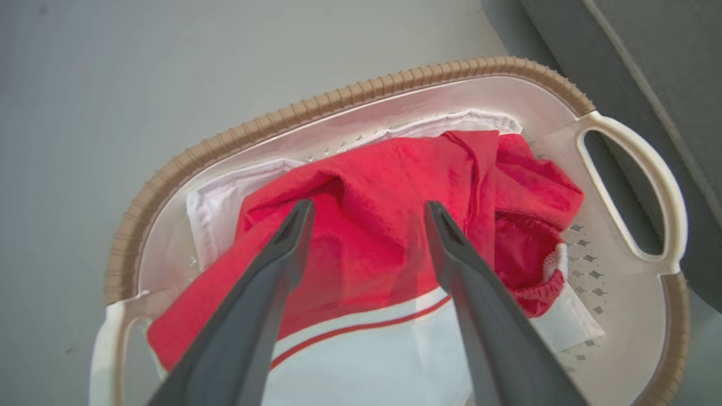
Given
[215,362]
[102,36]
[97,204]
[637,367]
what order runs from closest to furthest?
[215,362], [637,367], [97,204], [102,36]

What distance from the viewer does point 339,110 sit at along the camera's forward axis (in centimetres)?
16.4

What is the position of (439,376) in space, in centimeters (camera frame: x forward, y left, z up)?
(14.5, -4.1, -9.9)

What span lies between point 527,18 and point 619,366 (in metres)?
0.449

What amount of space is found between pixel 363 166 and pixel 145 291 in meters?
0.118

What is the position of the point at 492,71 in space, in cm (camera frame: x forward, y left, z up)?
(18.5, -8.8, 8.2)

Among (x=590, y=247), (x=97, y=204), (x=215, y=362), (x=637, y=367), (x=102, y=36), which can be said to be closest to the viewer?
(x=215, y=362)

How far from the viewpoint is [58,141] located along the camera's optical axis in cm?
26.0

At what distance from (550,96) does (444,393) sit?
0.199 metres

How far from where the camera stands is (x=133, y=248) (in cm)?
12.2

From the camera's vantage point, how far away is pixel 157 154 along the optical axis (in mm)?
275

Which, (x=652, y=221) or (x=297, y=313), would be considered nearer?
(x=297, y=313)

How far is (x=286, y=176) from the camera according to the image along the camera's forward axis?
0.437ft

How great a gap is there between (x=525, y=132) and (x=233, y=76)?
0.981 ft

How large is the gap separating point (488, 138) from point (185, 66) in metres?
0.321

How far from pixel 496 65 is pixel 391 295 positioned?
6.27 inches

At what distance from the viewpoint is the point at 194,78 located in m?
0.298

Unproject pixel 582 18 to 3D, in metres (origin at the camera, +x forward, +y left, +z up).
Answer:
(0.272, -0.225, 0.179)

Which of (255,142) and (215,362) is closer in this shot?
(215,362)

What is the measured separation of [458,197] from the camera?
0.504 ft

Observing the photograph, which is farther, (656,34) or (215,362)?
(656,34)

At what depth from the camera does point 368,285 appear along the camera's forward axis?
0.134 metres

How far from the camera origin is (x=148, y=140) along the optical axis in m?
0.276
